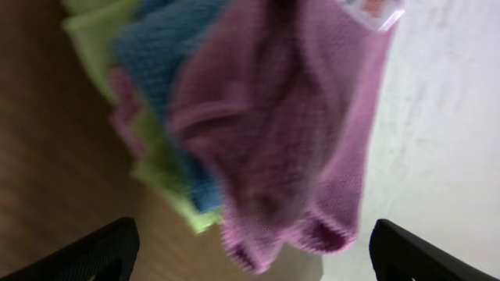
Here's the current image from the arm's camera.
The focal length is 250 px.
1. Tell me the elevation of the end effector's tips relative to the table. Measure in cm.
12.8 cm
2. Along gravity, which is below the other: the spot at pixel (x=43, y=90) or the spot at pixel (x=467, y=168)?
The spot at pixel (x=43, y=90)
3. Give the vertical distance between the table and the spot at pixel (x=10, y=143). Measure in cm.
0.0 cm
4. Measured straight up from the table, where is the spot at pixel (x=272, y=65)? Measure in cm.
10.7 cm
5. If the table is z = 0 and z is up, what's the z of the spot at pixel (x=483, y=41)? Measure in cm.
18.4 cm
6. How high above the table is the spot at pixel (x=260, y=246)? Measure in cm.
12.5 cm
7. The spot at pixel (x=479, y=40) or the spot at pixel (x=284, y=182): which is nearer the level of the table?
The spot at pixel (x=284, y=182)
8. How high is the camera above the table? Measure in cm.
16.9 cm
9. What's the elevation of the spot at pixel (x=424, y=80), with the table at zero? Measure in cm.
14.8 cm
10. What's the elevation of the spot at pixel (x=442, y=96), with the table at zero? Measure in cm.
17.1 cm
